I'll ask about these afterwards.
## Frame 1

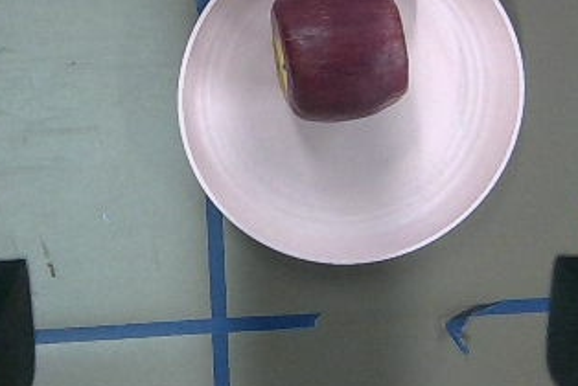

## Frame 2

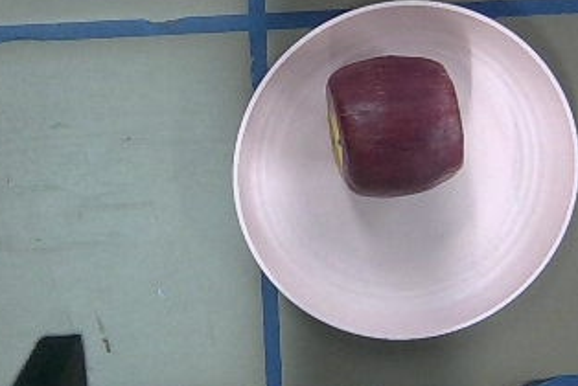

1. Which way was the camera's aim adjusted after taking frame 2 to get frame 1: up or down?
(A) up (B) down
B
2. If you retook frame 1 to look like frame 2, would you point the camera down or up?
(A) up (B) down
A
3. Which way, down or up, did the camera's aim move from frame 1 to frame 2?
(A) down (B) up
B
